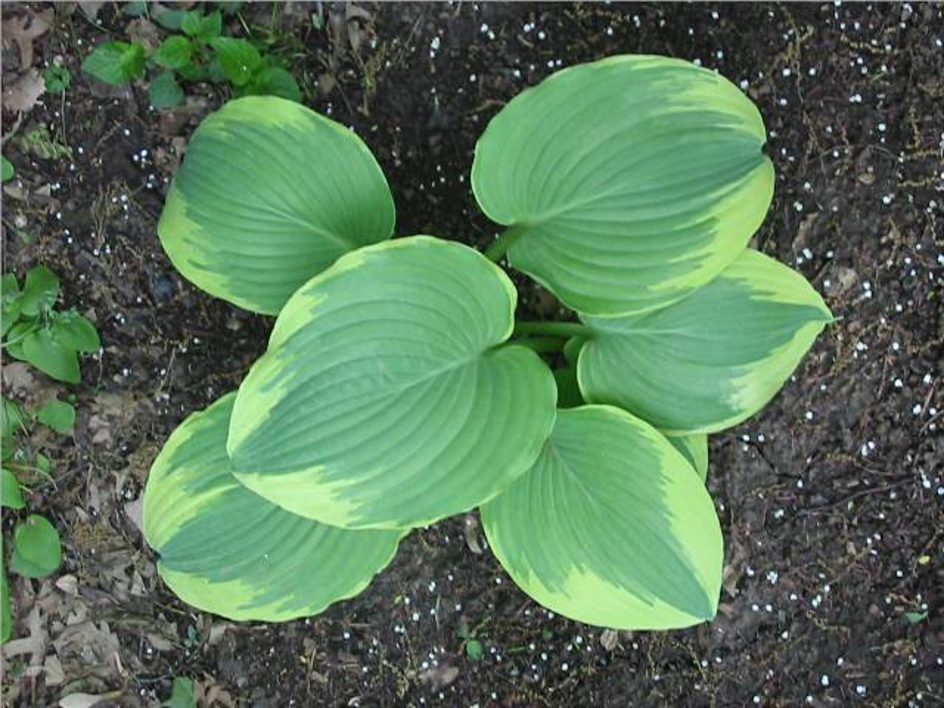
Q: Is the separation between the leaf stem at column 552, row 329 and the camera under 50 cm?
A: Nope.
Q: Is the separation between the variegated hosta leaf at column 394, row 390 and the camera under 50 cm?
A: Nope.
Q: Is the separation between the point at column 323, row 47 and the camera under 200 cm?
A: Yep.
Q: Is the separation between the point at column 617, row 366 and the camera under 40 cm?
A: Nope.
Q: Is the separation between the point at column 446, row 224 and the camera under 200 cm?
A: Yep.
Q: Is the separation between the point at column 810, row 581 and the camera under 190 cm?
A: Yep.
